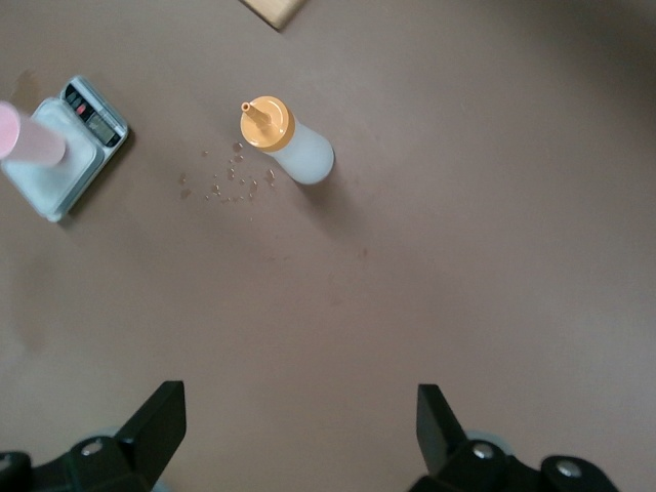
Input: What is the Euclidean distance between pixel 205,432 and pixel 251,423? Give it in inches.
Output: About 3.0 inches
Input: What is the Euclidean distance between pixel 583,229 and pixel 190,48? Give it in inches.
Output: About 24.0 inches
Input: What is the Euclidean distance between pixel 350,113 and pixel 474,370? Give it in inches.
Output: About 14.8 inches
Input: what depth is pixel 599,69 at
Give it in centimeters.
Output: About 47.4 centimeters
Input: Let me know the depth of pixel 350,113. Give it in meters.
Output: About 0.544 meters
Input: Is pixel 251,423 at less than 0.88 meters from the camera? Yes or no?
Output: Yes
